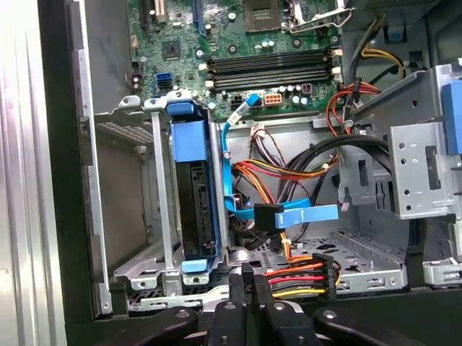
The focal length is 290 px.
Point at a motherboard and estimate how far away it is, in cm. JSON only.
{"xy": [227, 50], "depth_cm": 33.4}
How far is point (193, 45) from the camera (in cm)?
33.5
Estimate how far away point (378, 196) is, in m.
0.325
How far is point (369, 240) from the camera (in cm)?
30.1
